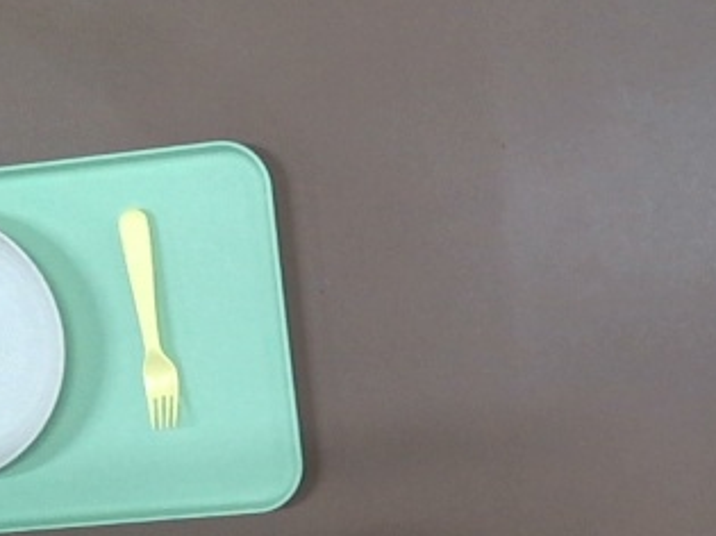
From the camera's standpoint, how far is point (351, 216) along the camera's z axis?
0.635m

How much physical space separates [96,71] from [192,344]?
0.673ft

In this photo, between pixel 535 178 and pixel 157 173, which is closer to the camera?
pixel 535 178

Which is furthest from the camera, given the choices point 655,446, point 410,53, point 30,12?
point 30,12

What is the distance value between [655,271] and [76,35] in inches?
17.44

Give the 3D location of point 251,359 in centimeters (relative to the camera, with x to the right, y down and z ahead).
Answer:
(-7.5, 6.7, 64.3)

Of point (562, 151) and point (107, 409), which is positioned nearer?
point (562, 151)

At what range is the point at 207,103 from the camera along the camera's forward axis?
0.658m

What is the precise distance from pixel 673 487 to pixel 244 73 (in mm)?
419

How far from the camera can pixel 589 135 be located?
60.2cm

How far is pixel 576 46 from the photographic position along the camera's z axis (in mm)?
605

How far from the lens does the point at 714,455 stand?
1.891 feet

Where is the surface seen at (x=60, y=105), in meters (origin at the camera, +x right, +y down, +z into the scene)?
(-0.210, -0.114, 0.681)

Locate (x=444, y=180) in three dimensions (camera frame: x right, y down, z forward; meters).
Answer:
(0.061, -0.060, 0.622)

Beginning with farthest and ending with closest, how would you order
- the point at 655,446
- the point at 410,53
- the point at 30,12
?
the point at 30,12, the point at 410,53, the point at 655,446

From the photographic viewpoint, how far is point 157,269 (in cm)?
66.0

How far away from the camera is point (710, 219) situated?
58.3cm

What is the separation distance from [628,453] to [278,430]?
9.83 inches

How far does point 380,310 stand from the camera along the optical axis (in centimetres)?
62.8

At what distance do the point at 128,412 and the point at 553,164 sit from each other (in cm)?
35.3

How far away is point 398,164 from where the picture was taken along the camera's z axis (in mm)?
629

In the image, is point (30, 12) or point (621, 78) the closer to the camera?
point (621, 78)

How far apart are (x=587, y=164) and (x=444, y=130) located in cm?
10.2
